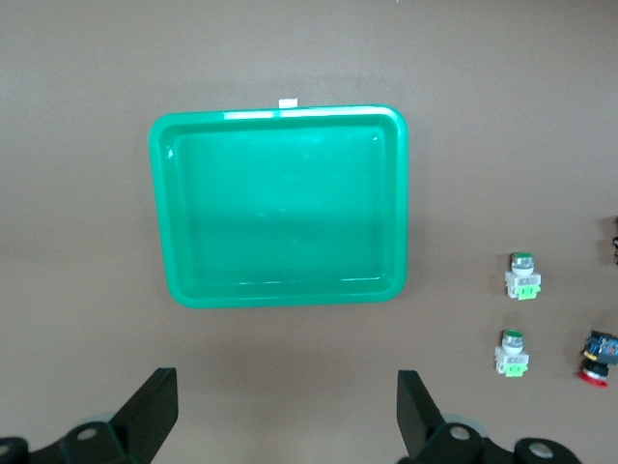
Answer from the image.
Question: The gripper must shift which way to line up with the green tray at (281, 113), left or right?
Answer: left

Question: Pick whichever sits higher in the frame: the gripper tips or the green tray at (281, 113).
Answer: the green tray at (281, 113)

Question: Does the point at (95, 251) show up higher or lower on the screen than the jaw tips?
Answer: higher

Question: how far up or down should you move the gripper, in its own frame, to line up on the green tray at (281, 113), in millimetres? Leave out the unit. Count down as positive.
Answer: -188

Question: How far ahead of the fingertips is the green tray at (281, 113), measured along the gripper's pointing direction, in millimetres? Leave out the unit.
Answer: 323

